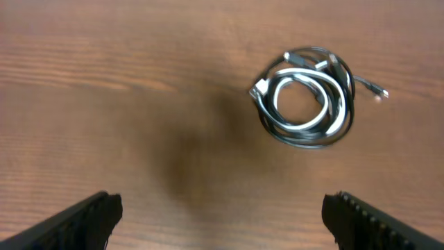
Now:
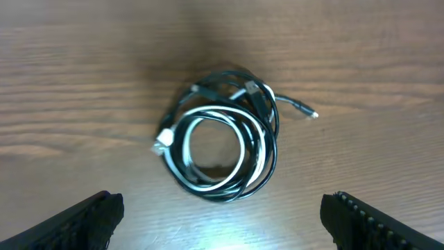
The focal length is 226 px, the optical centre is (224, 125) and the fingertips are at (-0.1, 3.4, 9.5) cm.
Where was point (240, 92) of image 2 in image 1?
[322, 63]
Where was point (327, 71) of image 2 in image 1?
[393, 65]
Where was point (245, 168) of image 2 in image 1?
[326, 119]
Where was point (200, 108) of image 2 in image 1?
[291, 70]
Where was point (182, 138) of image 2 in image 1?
[273, 92]
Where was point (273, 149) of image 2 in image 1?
[351, 109]
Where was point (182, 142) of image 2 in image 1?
[273, 94]
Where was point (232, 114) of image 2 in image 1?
[318, 77]
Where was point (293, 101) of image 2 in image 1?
[364, 80]
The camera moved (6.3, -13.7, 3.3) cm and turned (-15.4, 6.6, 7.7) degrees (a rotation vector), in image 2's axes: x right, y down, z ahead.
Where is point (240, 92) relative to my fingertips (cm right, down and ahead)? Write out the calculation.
Same point in image 1: (322, 63)
Lens distortion: small
Corrected for the turn = (322, 63) rotated by (15.4, -6.6, -7.7) degrees = (288, -17)
Shift in y = -17 − 92 = -109 px
Pixels from centre = -17 − 125 = -142 px
Depth = (focal length × move down − pixels from centre × move ahead) ÷ shift = (226 × (-13.7) − (-142) × 3.3) ÷ (-109) = (-3096.2 − (-468.6)) ÷ (-109) = -2627.6 ÷ (-109) = 24.1 cm
Right of the camera = (x − centre x) × depth ÷ focal length = (240 − 224) × 24.1 ÷ 226 = 1.7 cm
Down from the camera = (y − centre y) × depth ÷ focal length = (92 − 125) × 24.1 ÷ 226 = -3.5 cm
From the fingertips = (right, down, depth) − fingertips = (1.7, -3.5, 24.1) − (-0.1, 3.4, 9.5) = (1.8, -6.9, 14.6) cm
Between the fingers? no
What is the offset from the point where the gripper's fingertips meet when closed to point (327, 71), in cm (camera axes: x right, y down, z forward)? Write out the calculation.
Same point in image 1: (393, 65)
Lens distortion: small
Corrected for the turn = (393, 65) rotated by (15.4, -6.6, -7.7) degrees = (360, -22)
Shift in y = -22 − 71 = -93 px
Pixels from centre = -22 − 125 = -147 px
Depth = (focal length × move down − pixels from centre × move ahead) ÷ shift = (226 × (-13.7) − (-147) × 3.3) ÷ (-93) = (-3096.2 − (-485.1)) ÷ (-93) = -2611.1 ÷ (-93) = 28.1 cm
Right of the camera = (x − centre x) × depth ÷ focal length = (327 − 224) × 28.1 ÷ 226 = 12.8 cm
Down from the camera = (y − centre y) × depth ÷ focal length = (71 − 125) × 28.1 ÷ 226 = -6.7 cm
From the fingertips = (right, down, depth) − fingertips = (12.8, -6.7, 28.1) − (-0.1, 3.4, 9.5) = (12.9, -10.1, 18.6) cm
Between the fingers? no
